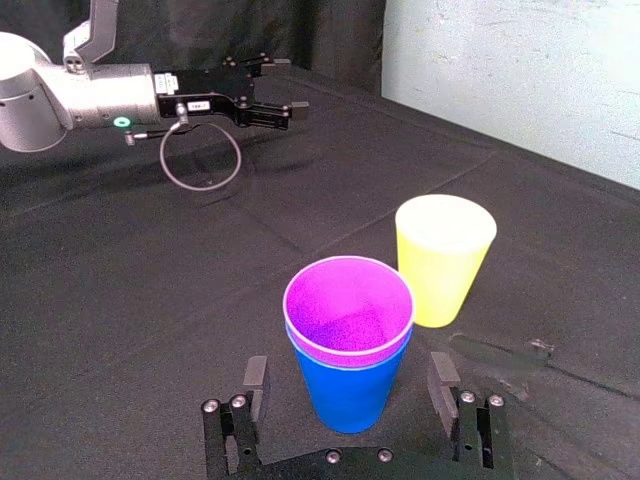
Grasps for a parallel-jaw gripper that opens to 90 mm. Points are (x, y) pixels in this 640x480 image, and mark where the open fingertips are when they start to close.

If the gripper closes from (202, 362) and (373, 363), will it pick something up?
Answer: No

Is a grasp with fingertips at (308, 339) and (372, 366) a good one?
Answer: No

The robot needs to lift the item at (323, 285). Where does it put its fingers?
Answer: [[269, 331], [430, 336]]

